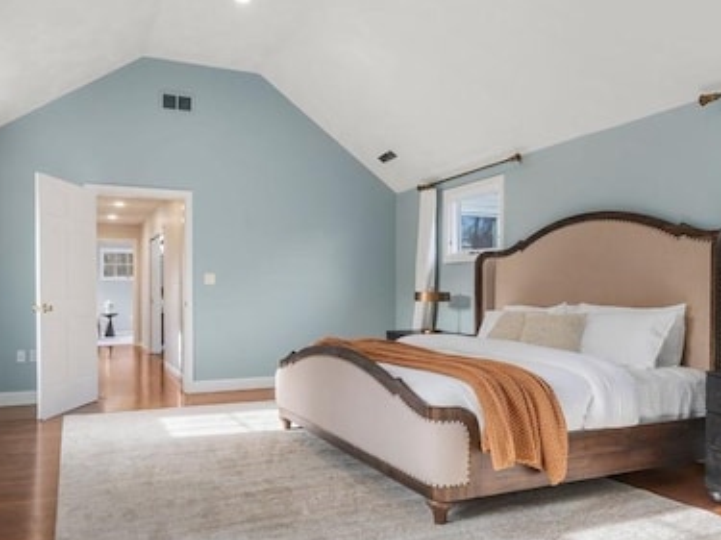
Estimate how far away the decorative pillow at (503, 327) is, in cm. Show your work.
Edges: (481, 335), (521, 335)
True size ≈ 31.4 cm
Size in the image = 521 − 481 = 40 px
Focal length ≈ 580 px
Distance from the camera = focal length × true size / size in the image = 580 × 31.4 / 40 = 455.3 cm
